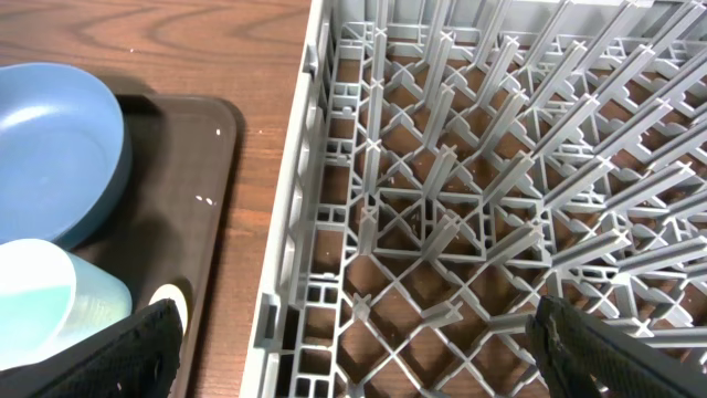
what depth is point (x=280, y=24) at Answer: about 41.7 cm
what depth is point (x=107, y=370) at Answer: about 6.6 cm
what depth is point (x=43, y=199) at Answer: about 33.0 cm
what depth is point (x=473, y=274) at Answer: about 29.2 cm
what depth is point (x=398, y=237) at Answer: about 30.7 cm
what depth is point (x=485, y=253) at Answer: about 29.1 cm
